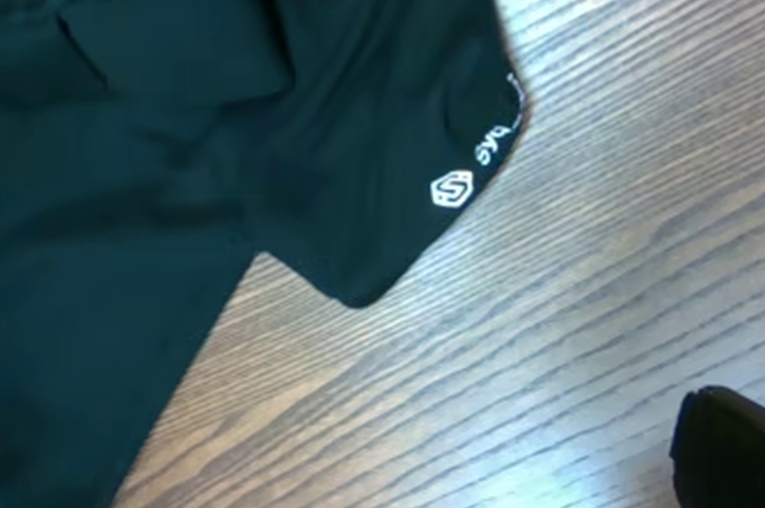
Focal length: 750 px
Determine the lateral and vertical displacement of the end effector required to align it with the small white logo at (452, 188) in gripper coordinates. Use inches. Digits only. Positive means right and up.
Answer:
[+2.1, -2.9]
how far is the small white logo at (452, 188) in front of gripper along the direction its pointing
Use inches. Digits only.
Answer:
8.3
